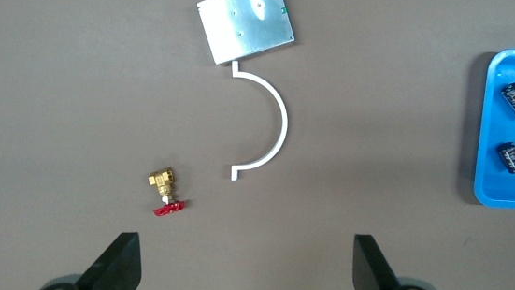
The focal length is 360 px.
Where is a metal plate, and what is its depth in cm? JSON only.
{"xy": [246, 20], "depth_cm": 56.3}
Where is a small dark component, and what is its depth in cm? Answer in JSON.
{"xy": [514, 94], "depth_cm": 59.2}
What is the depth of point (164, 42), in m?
0.604
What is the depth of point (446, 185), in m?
0.632
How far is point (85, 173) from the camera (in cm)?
62.9
